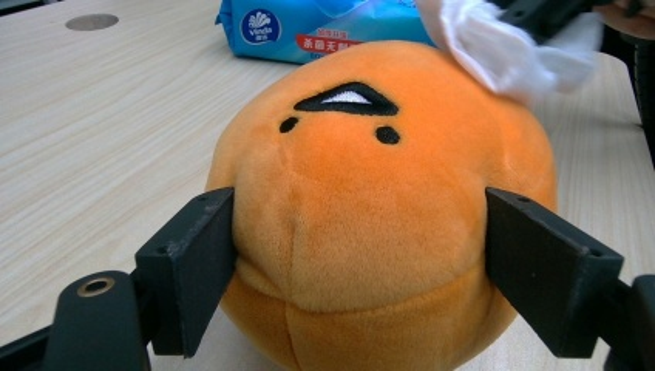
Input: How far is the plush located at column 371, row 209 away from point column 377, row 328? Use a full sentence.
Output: The segment joining the plush located at column 371, row 209 and point column 377, row 328 has a length of 25 mm.
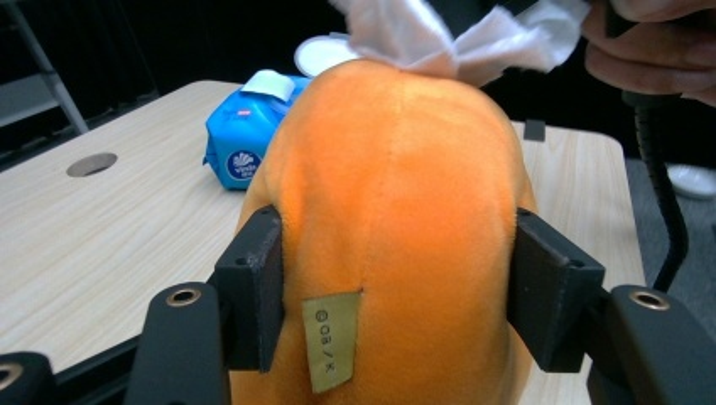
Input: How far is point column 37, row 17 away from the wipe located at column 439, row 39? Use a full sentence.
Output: The segment joining point column 37, row 17 and the wipe located at column 439, row 39 has a length of 2189 mm.
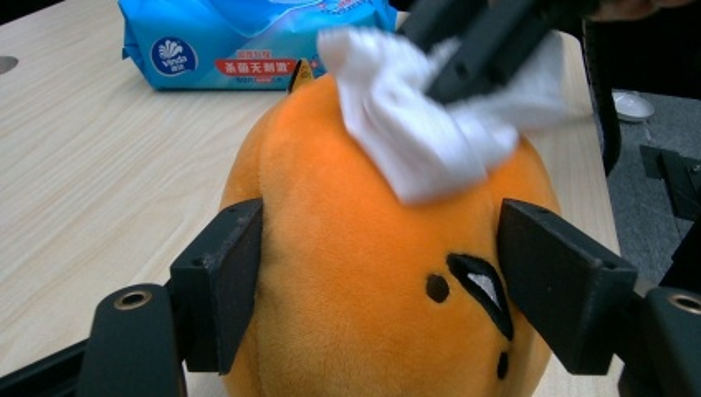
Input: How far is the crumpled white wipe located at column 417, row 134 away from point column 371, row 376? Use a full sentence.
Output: The segment joining the crumpled white wipe located at column 417, row 134 and point column 371, row 376 has a length of 52 mm.
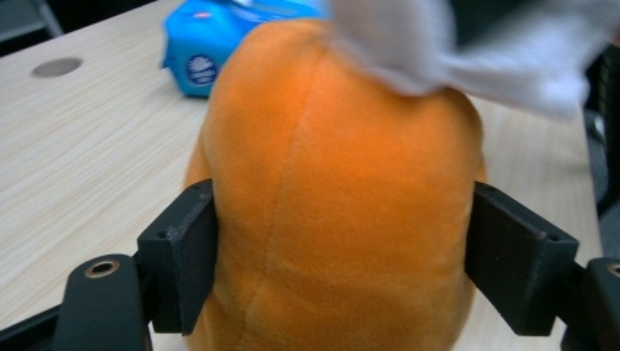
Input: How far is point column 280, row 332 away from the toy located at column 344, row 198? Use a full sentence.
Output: The segment joining point column 280, row 332 and the toy located at column 344, row 198 has a length of 33 mm.
